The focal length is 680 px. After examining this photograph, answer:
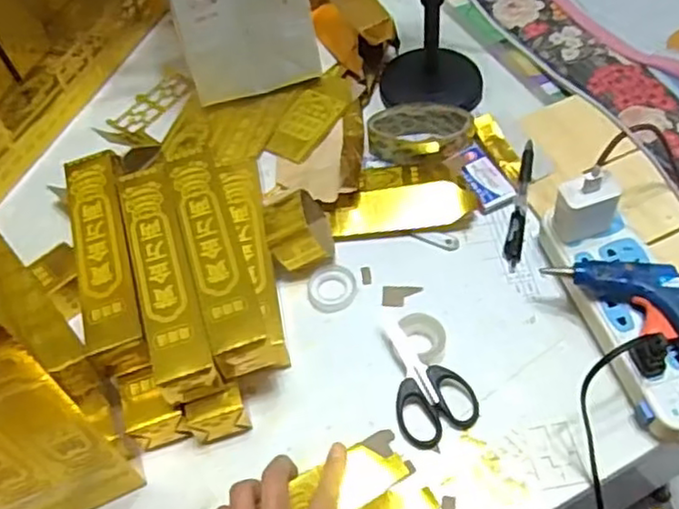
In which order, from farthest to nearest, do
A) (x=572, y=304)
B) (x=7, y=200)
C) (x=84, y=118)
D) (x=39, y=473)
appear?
1. (x=84, y=118)
2. (x=7, y=200)
3. (x=572, y=304)
4. (x=39, y=473)

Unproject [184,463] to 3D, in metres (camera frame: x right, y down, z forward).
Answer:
(-0.121, 0.162, 0.528)

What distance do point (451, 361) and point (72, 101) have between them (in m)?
0.513

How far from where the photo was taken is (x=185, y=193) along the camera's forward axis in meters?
0.567

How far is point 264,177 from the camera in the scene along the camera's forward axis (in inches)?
27.28

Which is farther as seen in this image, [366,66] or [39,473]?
[366,66]

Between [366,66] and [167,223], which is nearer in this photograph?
[167,223]

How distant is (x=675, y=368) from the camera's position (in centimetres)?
49.1

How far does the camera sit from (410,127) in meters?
0.691

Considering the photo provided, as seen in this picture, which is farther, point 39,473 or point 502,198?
point 502,198

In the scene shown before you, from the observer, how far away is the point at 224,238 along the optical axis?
1.767ft

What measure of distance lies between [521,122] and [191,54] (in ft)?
1.119

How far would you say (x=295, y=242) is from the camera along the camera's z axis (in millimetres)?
577

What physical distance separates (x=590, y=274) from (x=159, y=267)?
0.335 metres

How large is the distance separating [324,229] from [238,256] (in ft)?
0.362

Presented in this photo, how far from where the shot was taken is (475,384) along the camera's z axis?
531mm

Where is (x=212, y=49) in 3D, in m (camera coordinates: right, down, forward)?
(-0.129, -0.207, 0.686)

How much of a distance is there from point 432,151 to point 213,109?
0.256 metres

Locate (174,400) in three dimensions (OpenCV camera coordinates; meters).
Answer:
(-0.122, 0.108, 0.502)

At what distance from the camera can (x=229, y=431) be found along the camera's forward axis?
20.38 inches

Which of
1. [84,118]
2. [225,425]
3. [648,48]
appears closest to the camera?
[225,425]

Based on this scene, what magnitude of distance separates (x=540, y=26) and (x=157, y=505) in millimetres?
1073

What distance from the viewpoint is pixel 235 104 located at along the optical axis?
748 mm
